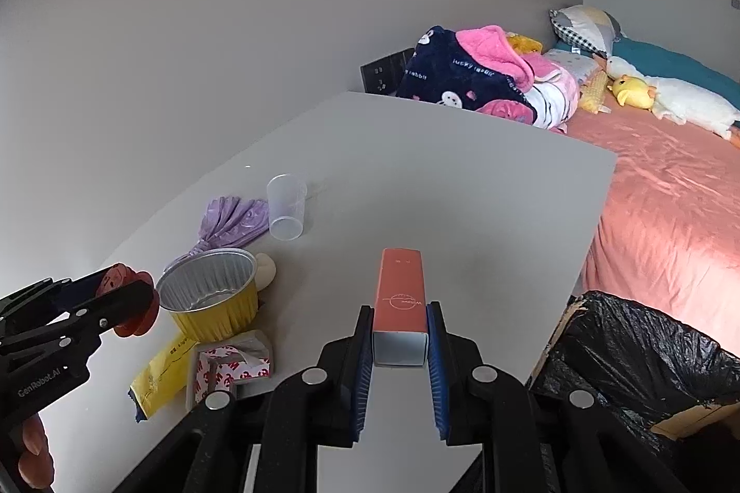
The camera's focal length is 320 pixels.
Operator: Before I do anything, I need to know how wide the long salmon-pink box is. Tell me briefly.
Robot: Close to 0.7 inches.
Operator: How far off is the long salmon-pink box from whoever took this picture? Answer in a sentence.
Robot: It's 4.4 inches away.
